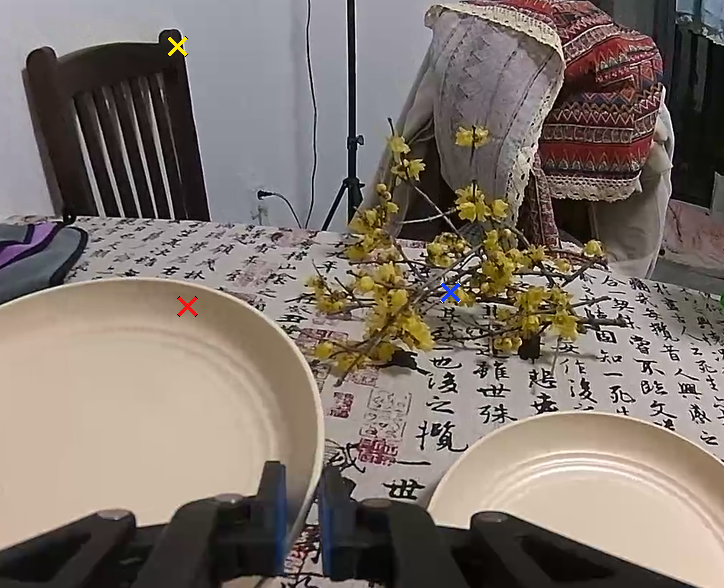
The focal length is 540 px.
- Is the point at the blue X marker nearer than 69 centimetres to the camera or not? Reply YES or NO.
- YES
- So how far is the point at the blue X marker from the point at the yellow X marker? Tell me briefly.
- My estimate is 90.4 centimetres.
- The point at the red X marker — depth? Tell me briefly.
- Close to 22.0 centimetres.
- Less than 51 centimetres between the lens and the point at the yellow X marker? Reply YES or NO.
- NO
